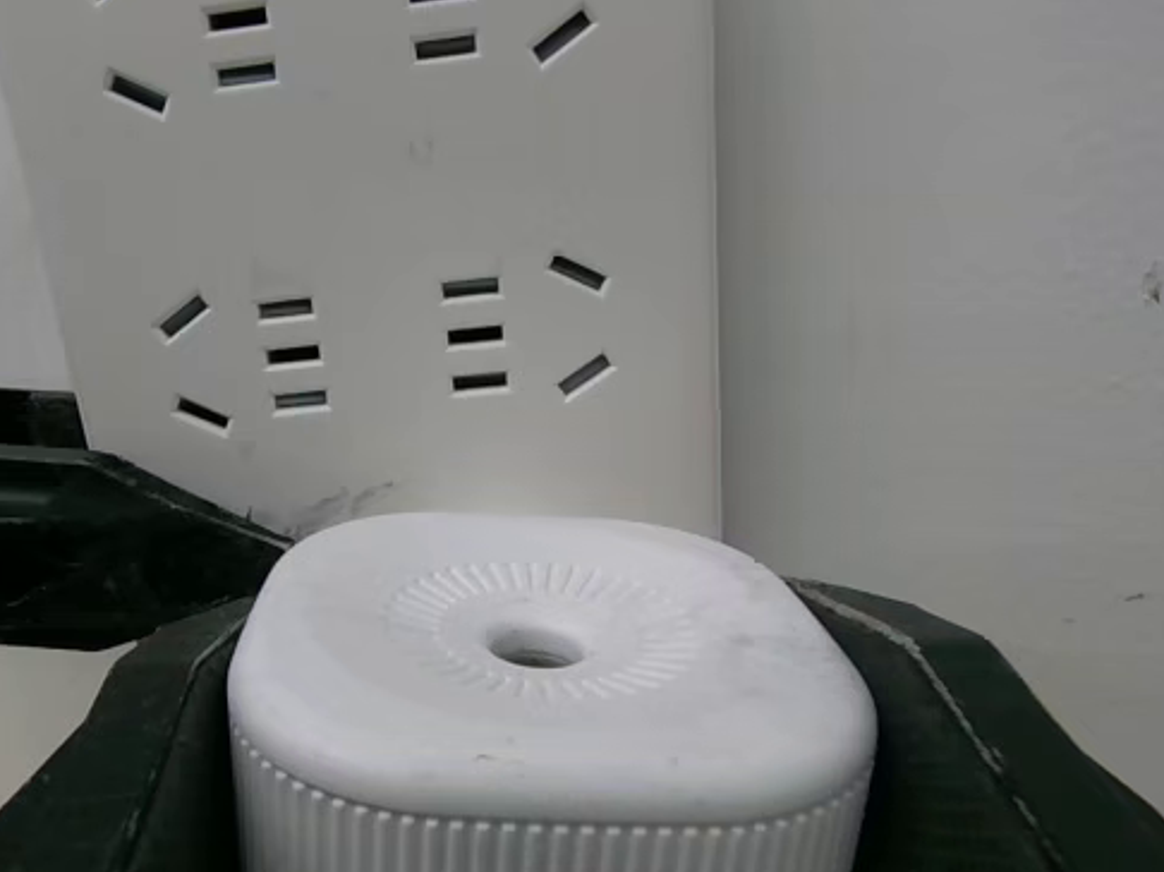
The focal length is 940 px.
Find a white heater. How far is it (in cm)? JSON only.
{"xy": [549, 779], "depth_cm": 6.4}
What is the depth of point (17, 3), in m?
0.10
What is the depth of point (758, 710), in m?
0.07
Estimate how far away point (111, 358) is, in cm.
11.9
